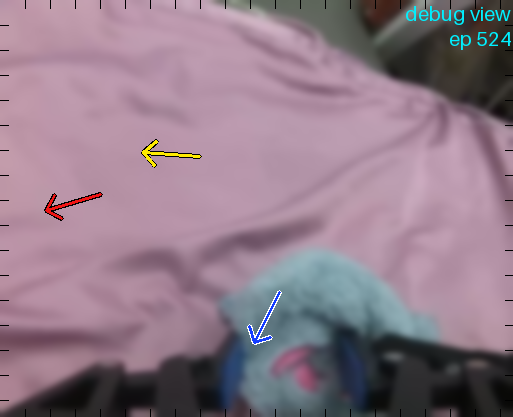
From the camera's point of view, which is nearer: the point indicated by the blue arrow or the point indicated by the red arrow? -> The point indicated by the blue arrow, I think.
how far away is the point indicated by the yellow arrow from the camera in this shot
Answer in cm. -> Around 24.1 cm.
